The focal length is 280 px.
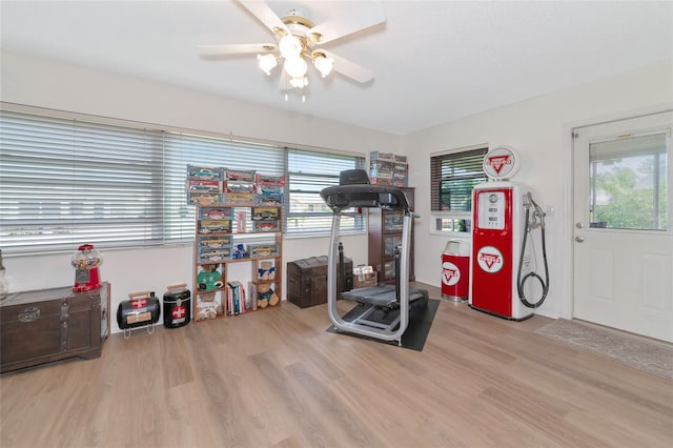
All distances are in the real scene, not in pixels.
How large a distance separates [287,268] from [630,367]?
3526 mm

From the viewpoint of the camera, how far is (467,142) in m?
4.16

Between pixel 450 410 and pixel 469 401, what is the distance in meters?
0.18

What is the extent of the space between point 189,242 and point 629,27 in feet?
14.7

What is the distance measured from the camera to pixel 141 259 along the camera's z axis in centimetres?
304

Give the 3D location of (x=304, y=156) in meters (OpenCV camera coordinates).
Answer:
(-0.48, -1.02, 4.21)

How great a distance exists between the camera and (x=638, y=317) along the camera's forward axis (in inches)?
111

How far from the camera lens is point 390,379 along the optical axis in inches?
83.2

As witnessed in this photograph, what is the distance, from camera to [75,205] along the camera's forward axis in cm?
278

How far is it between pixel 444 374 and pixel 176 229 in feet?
10.3

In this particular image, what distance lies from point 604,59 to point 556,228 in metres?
1.72

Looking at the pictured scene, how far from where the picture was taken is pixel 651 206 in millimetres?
2750

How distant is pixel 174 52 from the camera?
8.21 ft

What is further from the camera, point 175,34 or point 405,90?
point 405,90

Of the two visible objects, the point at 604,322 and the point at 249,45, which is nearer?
the point at 249,45

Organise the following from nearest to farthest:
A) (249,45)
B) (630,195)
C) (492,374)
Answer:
1. (249,45)
2. (492,374)
3. (630,195)

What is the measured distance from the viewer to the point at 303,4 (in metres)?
1.87

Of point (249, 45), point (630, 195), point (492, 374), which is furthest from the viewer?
point (630, 195)

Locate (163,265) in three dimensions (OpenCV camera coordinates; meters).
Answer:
(-1.94, 0.47, 3.16)

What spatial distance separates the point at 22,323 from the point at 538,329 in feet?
15.3

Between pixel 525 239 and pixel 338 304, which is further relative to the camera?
pixel 338 304

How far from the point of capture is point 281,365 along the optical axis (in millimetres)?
2299

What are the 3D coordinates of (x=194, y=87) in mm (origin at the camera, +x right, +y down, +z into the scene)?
(-1636, -1563, 3225)
